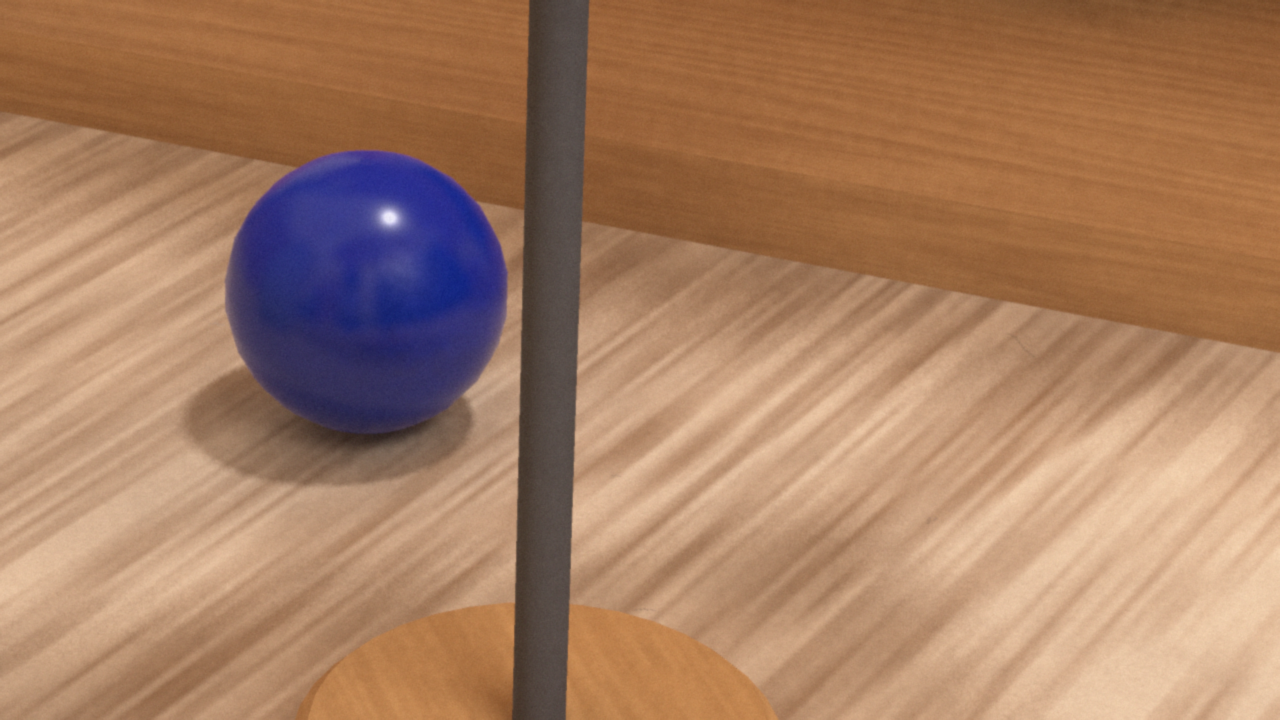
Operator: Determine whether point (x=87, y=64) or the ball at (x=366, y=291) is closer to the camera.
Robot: ball at (x=366, y=291)
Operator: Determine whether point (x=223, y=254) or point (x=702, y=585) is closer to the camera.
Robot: point (x=702, y=585)
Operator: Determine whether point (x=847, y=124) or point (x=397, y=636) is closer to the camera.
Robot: point (x=397, y=636)
